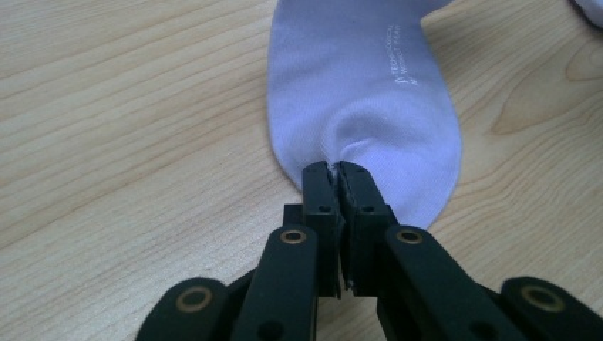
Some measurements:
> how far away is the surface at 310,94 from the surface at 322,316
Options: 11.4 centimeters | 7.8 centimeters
7.8 centimeters
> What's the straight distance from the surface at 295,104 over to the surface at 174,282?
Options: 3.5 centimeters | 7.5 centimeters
7.5 centimeters
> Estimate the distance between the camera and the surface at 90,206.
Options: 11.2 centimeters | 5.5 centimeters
11.2 centimeters
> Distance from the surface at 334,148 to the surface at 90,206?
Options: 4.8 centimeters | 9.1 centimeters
9.1 centimeters
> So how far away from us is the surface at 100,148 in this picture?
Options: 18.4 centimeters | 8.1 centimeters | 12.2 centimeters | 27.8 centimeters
12.2 centimeters
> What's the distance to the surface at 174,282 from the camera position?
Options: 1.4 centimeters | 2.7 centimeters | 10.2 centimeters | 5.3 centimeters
10.2 centimeters
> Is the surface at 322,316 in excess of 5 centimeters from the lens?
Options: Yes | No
Yes
